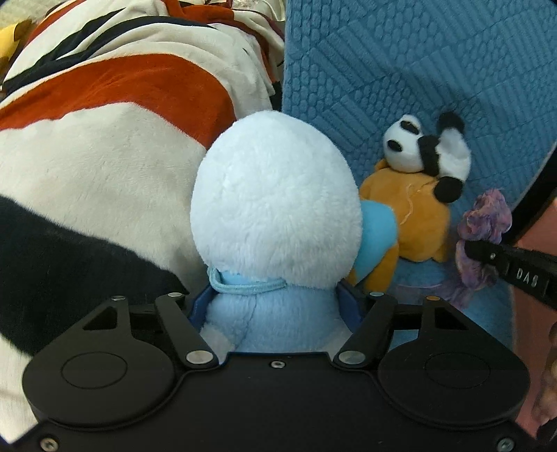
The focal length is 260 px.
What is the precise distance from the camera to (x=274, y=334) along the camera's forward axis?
0.353 feet

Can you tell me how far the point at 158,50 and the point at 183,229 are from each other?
0.212m

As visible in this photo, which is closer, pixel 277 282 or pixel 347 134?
pixel 277 282

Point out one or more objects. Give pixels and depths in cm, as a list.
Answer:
- blue quilted cushion (400, 70): 21.4 cm

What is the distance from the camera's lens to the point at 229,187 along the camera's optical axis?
12.3cm

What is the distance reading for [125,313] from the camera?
0.253 feet

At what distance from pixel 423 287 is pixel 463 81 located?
0.234 metres

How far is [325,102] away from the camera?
0.262 meters

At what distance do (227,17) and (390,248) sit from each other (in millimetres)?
405

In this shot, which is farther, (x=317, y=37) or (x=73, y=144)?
(x=317, y=37)

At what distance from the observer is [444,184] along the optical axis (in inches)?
9.38

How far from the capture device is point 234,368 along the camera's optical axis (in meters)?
0.057

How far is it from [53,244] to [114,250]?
0.042 metres

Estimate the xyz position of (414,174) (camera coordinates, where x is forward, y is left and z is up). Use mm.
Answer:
(259, -152, 49)

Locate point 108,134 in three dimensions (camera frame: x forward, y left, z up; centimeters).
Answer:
(16.1, 12.6, 6.4)

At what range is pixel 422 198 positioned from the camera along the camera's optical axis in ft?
0.805

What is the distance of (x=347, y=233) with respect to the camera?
132mm

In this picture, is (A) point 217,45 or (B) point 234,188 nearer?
(B) point 234,188
